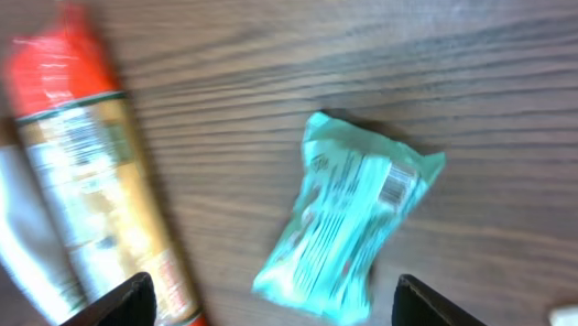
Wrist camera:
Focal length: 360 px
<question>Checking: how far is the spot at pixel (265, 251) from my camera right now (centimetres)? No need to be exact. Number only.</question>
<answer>27</answer>
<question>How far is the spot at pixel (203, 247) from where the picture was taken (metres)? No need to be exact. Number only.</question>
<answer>0.28</answer>
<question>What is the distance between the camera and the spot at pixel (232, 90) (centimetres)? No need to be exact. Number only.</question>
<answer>25</answer>
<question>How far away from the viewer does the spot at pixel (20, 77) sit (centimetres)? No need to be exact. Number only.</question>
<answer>24</answer>
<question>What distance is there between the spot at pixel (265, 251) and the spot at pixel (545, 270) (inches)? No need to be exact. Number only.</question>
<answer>7</answer>
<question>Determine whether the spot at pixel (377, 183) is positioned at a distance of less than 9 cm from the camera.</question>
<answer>no</answer>
